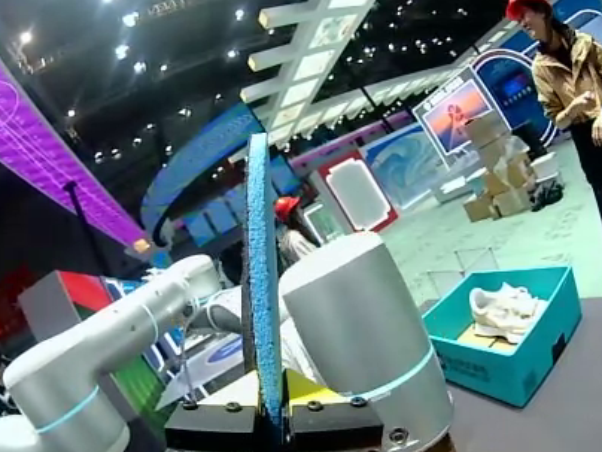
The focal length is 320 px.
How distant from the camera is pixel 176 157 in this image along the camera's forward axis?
7.381 meters

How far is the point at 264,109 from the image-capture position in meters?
7.928

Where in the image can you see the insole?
(267, 346)

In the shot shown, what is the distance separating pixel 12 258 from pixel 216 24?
652.5cm

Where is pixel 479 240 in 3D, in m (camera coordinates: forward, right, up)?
(3.688, 2.349, -0.143)

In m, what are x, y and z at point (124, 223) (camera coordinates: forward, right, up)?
(6.915, -4.316, 0.153)

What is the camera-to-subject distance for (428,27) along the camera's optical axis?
297.20 inches

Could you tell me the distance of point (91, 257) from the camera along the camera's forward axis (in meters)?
6.391

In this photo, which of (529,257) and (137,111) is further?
(137,111)

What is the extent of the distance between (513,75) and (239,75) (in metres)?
6.359

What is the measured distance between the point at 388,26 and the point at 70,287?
9800 millimetres

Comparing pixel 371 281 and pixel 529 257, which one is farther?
pixel 529 257

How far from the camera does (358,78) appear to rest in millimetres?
8206

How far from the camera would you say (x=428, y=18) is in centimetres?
722.7

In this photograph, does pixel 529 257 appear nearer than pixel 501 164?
Yes

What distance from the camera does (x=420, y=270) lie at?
13.295ft

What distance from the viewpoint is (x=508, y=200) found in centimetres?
373.5

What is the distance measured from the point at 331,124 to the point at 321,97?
812mm
